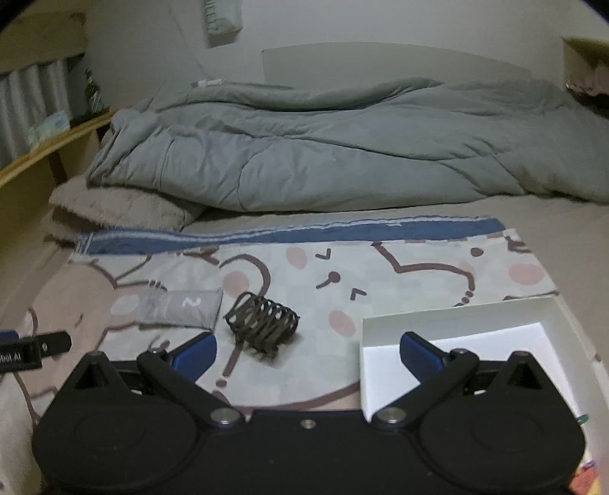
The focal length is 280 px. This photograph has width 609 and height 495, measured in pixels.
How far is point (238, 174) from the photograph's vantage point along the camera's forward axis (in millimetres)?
588

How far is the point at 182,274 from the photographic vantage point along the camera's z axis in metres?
0.451

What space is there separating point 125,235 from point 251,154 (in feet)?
1.116

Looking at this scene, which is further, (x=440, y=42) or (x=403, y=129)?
(x=440, y=42)

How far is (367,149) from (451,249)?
0.304 metres

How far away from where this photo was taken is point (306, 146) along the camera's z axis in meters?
0.617

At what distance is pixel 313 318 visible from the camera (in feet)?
1.199

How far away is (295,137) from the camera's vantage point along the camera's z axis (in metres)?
0.645

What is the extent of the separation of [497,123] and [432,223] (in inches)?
16.92

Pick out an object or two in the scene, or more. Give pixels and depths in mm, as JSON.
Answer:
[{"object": "white box", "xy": [457, 316], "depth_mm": 293}]

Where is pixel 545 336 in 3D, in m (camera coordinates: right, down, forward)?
(0.315, 0.096, 0.273)

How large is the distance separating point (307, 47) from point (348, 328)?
0.993 metres

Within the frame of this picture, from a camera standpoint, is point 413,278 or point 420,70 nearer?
point 413,278

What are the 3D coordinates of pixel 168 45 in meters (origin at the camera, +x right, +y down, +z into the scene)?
(-0.576, -0.888, 0.778)

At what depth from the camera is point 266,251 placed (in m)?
0.447

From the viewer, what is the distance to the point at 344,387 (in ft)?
0.933

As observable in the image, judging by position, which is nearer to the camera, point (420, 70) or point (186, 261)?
point (186, 261)

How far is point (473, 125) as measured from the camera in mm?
567
